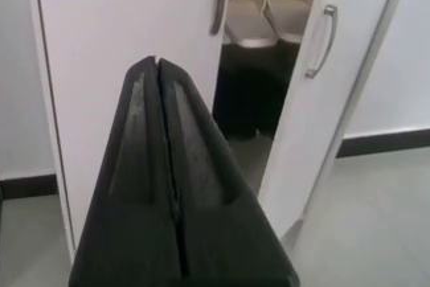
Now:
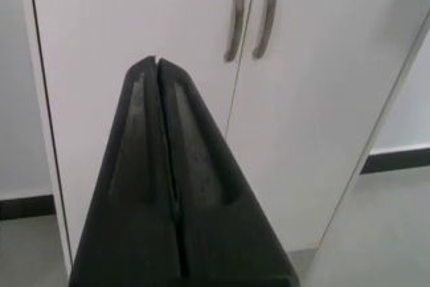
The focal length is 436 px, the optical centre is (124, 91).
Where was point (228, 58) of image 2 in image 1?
[212, 32]
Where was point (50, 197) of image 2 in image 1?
[53, 177]
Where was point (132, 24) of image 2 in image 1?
out of view
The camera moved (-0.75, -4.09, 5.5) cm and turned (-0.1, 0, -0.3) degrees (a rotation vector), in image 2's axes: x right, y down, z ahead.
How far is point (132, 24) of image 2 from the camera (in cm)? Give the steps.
Match in image 1: out of view, so can't triangulate
Estimated depth ≈ 49.6 cm
